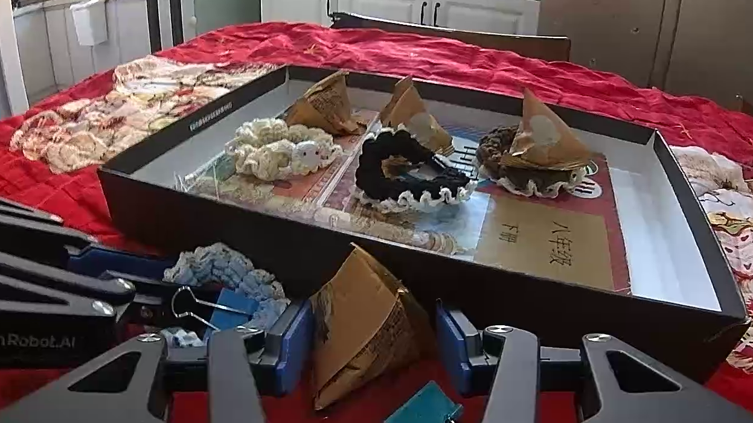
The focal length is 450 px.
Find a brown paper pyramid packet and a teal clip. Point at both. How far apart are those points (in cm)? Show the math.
Brown paper pyramid packet: at (366, 322), depth: about 14.7 cm
Teal clip: at (422, 408), depth: about 14.4 cm
Gap in the image plane: about 3.7 cm
Depth gap = 14.7 - 14.4 = 0.3 cm
Straight-line distance = sqrt(gap in the image plane^2 + depth gap^2) = sqrt(3.7^2 + 0.3^2) = 3.7 cm
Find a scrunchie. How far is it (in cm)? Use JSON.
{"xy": [221, 263], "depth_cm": 18.3}
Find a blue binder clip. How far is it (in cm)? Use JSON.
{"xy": [227, 309], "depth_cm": 17.0}
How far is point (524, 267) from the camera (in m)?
0.213
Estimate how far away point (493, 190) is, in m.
0.272
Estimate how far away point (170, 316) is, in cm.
16.0
